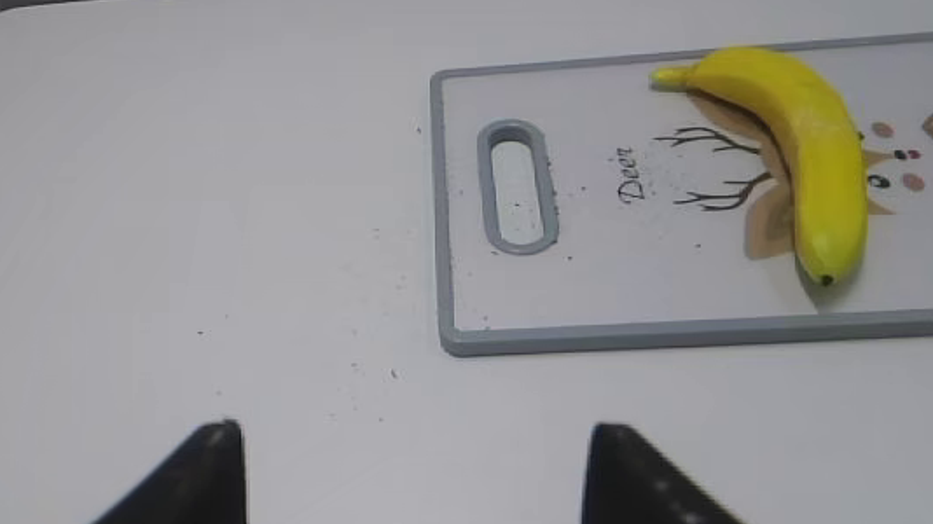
### Where's the board near column 621, row 324 relative to the claw, left or right? Answer in JSON.
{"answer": "right"}

### How far away along the pointing direction is the board near column 621, row 324 from the gripper fingertips? [centimeters] Answer in JSON.
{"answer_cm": 28.5}

